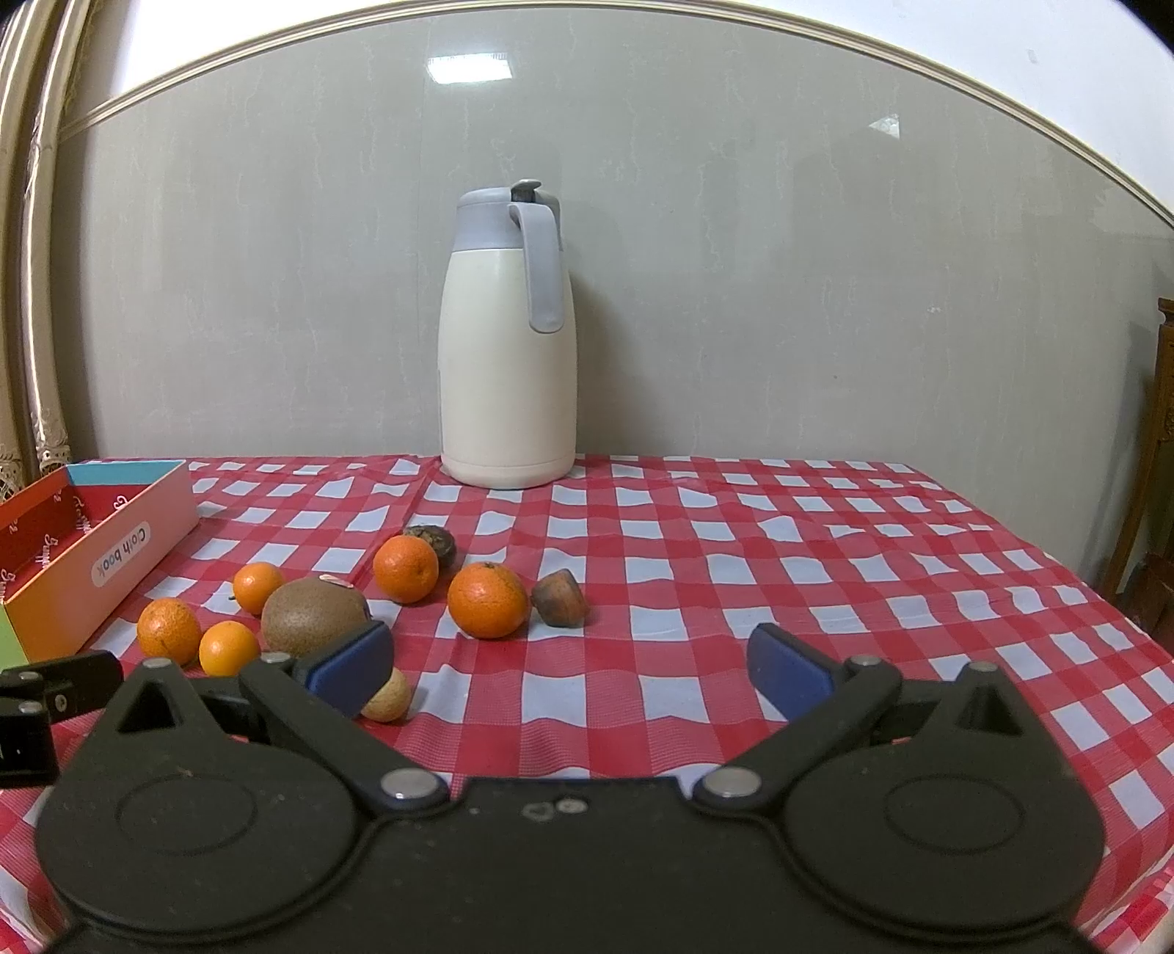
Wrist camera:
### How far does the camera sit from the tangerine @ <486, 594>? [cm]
Close to 27.1cm.

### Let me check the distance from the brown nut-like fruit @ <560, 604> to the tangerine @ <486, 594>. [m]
Estimated: 0.039m.

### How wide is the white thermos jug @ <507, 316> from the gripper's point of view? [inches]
Around 4.7in across.

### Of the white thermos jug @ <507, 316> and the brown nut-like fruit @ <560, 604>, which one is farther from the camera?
The white thermos jug, by depth.

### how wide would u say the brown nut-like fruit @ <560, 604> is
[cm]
Around 2.6cm across.

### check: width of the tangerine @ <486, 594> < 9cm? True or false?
true

